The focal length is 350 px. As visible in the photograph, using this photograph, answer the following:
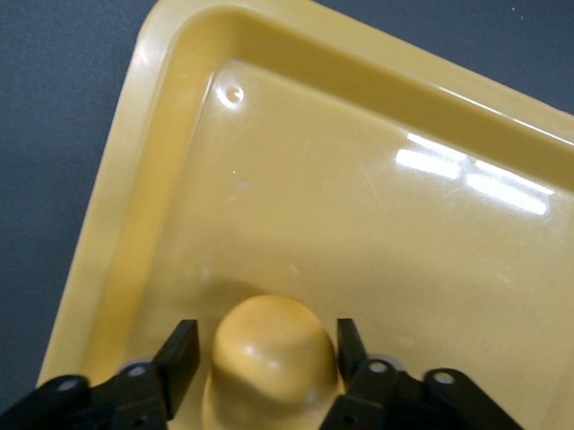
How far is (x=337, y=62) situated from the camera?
15.6 centimetres

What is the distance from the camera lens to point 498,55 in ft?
0.59

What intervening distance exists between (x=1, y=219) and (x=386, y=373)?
18.2 cm

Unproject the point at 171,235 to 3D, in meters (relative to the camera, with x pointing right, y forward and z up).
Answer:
(-0.058, 0.170, -0.008)

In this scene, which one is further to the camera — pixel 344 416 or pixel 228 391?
pixel 228 391

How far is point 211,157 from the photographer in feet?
0.55

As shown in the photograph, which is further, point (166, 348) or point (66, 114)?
point (66, 114)

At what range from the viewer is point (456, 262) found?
19.0cm

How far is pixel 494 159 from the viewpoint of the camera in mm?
185

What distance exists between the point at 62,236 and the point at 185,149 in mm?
74

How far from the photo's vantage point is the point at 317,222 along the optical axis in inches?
7.02

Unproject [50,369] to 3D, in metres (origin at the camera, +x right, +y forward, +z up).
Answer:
(-0.101, 0.146, -0.064)

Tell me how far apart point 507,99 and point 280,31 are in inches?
4.19

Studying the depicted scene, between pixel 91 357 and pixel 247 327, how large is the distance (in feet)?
0.25

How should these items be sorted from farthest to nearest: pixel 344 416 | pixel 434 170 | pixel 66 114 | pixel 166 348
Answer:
1. pixel 434 170
2. pixel 66 114
3. pixel 166 348
4. pixel 344 416

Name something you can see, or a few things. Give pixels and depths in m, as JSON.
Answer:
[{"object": "yellow-orange potato", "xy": [272, 354], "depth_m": 0.129}, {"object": "orange-yellow tray", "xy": [377, 251], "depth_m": 0.184}]

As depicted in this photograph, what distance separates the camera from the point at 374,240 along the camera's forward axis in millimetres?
183

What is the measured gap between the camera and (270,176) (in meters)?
0.17
